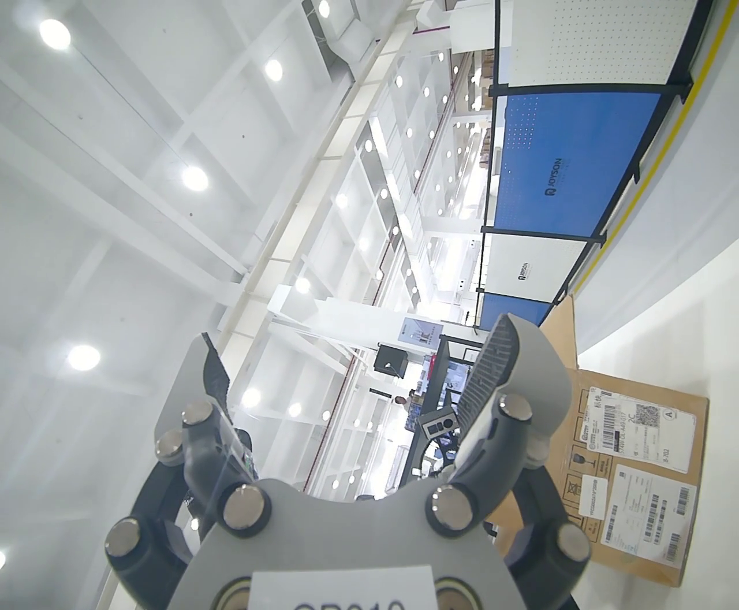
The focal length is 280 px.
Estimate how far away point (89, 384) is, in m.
3.467
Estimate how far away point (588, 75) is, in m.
1.589
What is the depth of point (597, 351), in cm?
74.8
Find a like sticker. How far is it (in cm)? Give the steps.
Location: (343, 590)
Endpoints: (251, 587), (434, 587)
Size in pixels = 434 - 251 = 183 px
Physical size ≈ 3.3 cm
Distance from the camera = focal length · physical size / size in pixels = 280 · 3.3 / 183 = 5.0 cm
